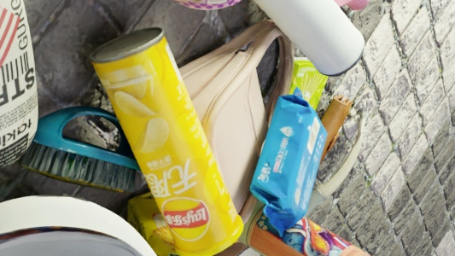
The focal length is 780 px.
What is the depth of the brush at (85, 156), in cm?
71.4
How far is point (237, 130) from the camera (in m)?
0.837
